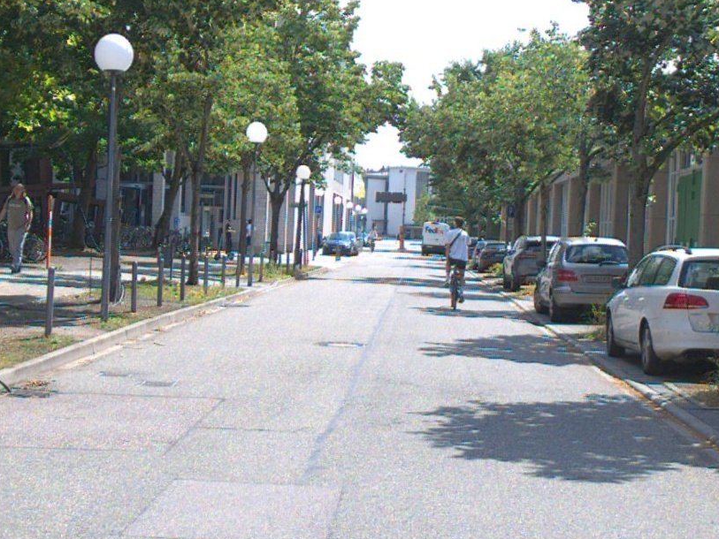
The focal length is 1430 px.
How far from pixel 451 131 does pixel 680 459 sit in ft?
127

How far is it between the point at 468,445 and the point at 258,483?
2.37m

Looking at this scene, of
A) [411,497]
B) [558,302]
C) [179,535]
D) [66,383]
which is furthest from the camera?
[558,302]

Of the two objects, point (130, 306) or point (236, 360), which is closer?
point (236, 360)

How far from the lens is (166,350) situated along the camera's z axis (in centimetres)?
1838

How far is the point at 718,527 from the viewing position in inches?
320

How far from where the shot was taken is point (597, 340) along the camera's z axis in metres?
23.1

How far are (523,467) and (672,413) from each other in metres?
4.06

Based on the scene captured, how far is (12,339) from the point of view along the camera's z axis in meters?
16.8

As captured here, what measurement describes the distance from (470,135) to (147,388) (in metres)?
34.2

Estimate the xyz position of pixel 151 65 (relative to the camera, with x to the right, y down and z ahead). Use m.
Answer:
(-3.83, -3.58, 26.07)

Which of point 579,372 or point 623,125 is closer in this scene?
point 579,372

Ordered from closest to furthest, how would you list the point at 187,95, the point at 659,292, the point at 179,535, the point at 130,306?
the point at 179,535 < the point at 659,292 < the point at 130,306 < the point at 187,95

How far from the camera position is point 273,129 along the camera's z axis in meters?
41.9

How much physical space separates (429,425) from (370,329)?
11.9 metres

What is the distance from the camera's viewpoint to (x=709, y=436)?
475 inches

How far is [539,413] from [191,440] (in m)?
3.95

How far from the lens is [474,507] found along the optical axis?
854 centimetres

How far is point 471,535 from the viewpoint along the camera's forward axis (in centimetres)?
777

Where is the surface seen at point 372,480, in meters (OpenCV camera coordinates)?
(0.08, 1.32, 9.45)

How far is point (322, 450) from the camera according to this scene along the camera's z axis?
10.7 metres

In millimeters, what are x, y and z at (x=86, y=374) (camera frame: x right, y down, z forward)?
(-2941, 1077, 15271)

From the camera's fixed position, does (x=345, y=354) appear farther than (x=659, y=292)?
Yes
